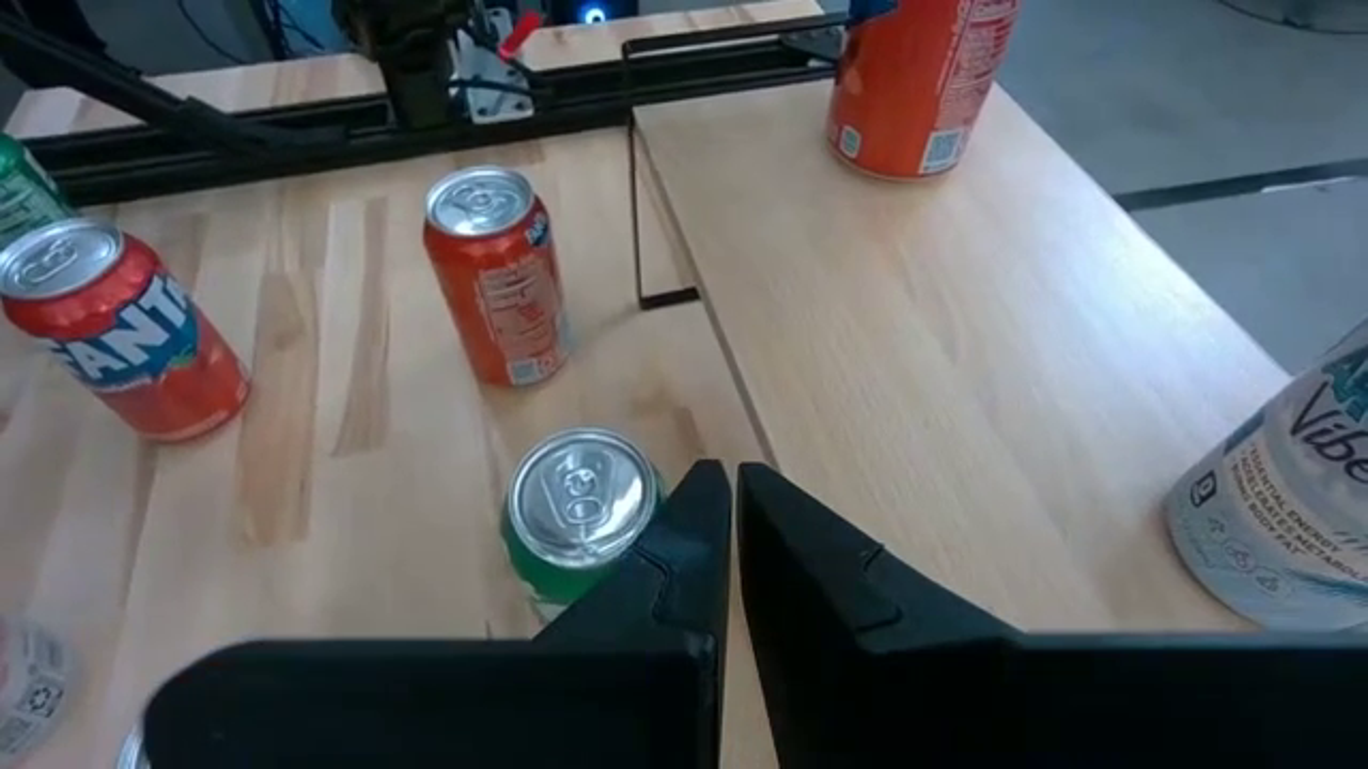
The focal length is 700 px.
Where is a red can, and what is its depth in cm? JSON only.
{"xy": [92, 295], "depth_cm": 32.0}
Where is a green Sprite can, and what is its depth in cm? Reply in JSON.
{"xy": [586, 488], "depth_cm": 24.9}
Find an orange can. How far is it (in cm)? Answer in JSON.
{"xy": [924, 54], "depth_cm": 27.3}
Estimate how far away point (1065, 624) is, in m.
0.20
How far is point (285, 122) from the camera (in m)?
0.58
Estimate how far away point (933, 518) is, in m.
0.22
